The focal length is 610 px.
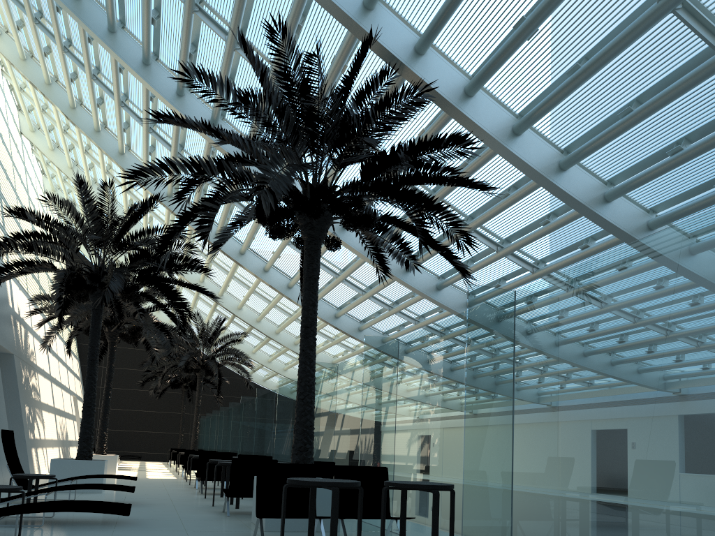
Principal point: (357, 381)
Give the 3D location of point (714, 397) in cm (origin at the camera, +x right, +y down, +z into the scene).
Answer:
(216, 10, 368)

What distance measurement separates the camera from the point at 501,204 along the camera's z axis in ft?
37.0

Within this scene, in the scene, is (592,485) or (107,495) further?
(107,495)

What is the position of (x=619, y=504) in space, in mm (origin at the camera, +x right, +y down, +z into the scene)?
(1870, 878, 4343)

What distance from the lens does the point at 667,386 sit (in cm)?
403

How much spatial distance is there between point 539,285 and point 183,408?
102 ft

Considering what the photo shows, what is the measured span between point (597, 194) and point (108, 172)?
18.4m

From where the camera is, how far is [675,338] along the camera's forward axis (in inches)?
157

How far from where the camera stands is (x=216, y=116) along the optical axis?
13740mm

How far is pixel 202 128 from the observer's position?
8.06 metres

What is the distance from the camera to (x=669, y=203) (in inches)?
395

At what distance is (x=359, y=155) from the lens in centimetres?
811

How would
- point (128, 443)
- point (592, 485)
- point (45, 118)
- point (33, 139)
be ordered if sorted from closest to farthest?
point (592, 485) → point (45, 118) → point (33, 139) → point (128, 443)

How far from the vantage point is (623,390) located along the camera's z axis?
4400mm

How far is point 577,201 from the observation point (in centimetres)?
980

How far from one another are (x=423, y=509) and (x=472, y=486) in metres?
1.96

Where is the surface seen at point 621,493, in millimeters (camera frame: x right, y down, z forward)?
(1880, 798, 4341)

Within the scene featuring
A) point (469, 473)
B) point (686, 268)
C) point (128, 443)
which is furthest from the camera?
point (128, 443)

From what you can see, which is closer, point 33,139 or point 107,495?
point 107,495

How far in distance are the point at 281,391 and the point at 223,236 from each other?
4367 millimetres

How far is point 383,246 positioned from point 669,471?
728 cm

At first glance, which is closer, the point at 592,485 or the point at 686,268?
the point at 686,268

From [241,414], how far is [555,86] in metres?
13.1
